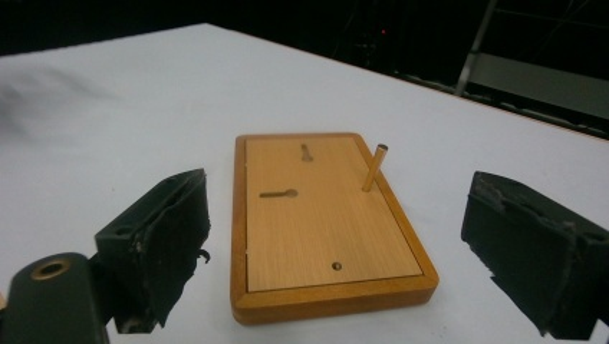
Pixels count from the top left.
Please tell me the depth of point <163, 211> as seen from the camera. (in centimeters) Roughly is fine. The camera is 7 cm from point <163, 211>.
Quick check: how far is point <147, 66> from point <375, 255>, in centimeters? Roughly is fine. About 45 cm, straight-line.
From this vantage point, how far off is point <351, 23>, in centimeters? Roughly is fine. That's 176 cm.
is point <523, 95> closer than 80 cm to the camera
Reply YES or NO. NO
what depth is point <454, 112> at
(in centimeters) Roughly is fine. Estimated at 41 cm.
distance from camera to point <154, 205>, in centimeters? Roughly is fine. Close to 7 cm.
